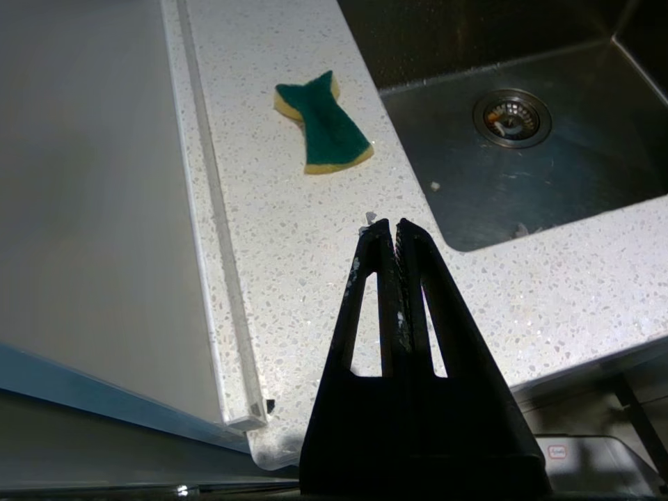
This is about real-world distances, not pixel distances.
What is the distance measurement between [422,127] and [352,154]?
0.327m

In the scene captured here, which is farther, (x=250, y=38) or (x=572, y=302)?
(x=250, y=38)

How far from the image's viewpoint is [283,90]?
394mm

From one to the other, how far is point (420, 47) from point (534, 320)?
18.11 inches

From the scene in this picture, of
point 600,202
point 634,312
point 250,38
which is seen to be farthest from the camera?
point 600,202

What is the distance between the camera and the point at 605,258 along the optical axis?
1.042ft

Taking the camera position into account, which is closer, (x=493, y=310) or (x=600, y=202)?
(x=493, y=310)

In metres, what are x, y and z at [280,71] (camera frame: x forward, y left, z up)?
(0.420, 0.049, 0.164)

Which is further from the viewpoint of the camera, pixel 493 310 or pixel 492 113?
pixel 492 113

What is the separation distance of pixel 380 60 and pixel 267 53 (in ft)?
0.789

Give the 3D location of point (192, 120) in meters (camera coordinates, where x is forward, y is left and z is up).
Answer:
(0.371, 0.113, 0.104)

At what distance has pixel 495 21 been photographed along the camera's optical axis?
0.619 meters

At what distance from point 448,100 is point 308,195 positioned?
0.394 m

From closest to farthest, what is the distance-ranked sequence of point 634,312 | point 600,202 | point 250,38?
point 634,312 < point 250,38 < point 600,202

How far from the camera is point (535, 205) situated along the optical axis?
0.574m

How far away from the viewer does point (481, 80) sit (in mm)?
668

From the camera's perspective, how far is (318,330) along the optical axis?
1.021ft

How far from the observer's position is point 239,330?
305mm

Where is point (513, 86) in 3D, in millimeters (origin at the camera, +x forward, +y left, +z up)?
(661, -267, 243)

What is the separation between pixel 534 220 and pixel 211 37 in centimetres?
42.6

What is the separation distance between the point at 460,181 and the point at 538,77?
0.735 feet

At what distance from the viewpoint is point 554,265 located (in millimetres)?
317

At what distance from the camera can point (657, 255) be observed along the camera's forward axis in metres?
0.316
